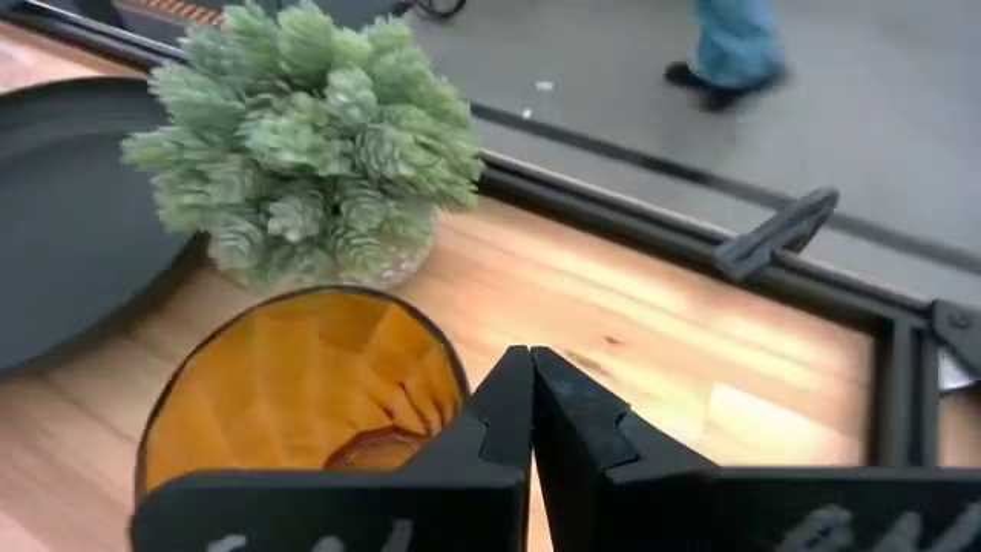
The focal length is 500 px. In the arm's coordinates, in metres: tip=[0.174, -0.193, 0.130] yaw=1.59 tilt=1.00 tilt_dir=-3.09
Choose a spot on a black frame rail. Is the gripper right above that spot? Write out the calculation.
Black frame rail: pixel (673, 230)
Where the gripper would land: (527, 510)
Error right in the image ≈ 0.095 m
Error up in the image ≈ 0.151 m
Image right, in the arm's axes = (cos(yaw), sin(yaw)) = (cos(1.59), sin(1.59)) = (-0.019, 1.000)
Image up, in the arm's axes = (-sin(yaw), cos(yaw)) = (-1.000, -0.019)
Move = error right × image right + error up × image up = 0.095 × (-0.019, 1.000) + 0.151 × (-1.000, -0.019) = (-0.153, 0.092) m
Goal = tip + move = (0.174, -0.193) + (-0.153, 0.092) = (0.021, -0.101) m
Length of the move = √((-0.153)² + 0.092²) = 0.179 m
Lined up (within 0.02 m)? 0.179 ≥ 0.02, so no
